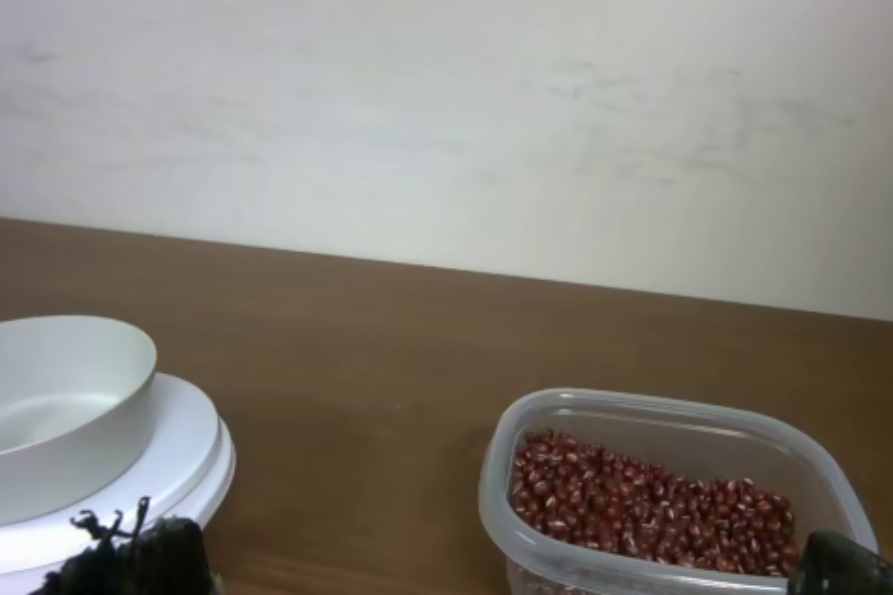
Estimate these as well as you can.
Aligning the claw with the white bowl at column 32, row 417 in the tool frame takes 25 centimetres left and 10 centimetres down.
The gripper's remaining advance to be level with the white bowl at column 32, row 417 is 20 centimetres.
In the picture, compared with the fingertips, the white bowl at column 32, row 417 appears higher.
